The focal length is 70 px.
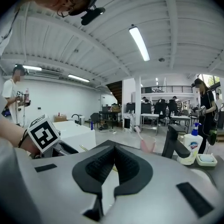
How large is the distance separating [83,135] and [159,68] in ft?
13.33

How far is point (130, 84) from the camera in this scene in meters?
4.53

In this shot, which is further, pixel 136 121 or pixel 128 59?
pixel 136 121

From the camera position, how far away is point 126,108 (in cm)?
389.9

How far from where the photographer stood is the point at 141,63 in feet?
8.06

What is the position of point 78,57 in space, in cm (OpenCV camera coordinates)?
(-139.1, -222.4, 207.0)

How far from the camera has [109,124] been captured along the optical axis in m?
4.33

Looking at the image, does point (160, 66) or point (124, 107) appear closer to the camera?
point (160, 66)

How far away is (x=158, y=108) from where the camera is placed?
272.1cm

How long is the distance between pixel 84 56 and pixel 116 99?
4.22m

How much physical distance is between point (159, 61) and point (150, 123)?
3009 millimetres

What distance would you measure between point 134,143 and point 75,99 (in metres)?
4.91

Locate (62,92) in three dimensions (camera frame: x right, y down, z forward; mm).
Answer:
(-3456, -1330, 3964)

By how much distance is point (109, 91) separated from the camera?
5950 mm

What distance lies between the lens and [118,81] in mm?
4067

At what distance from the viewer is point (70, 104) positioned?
4468 millimetres
